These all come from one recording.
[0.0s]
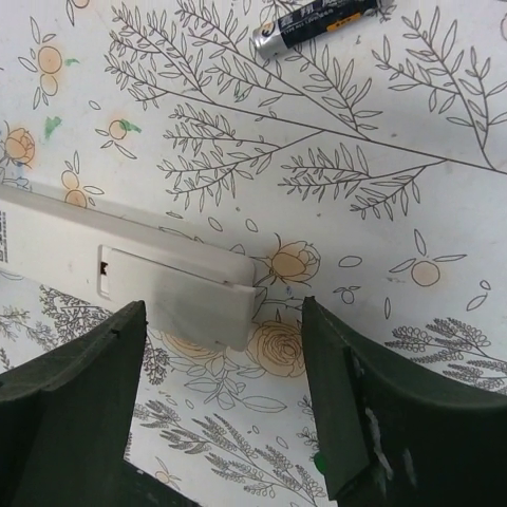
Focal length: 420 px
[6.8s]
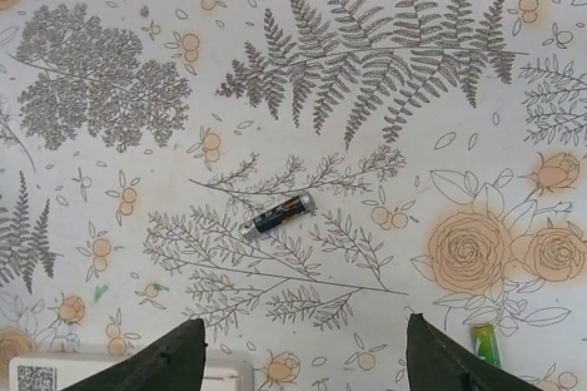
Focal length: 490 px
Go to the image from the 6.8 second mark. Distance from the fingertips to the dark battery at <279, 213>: 12.3 cm.
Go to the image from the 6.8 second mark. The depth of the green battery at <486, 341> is 23.7 cm.
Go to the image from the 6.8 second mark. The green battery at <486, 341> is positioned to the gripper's right.
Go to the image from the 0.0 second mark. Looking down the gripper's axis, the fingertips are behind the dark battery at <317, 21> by 5.4 cm.
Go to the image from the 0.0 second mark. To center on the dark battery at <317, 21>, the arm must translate right.
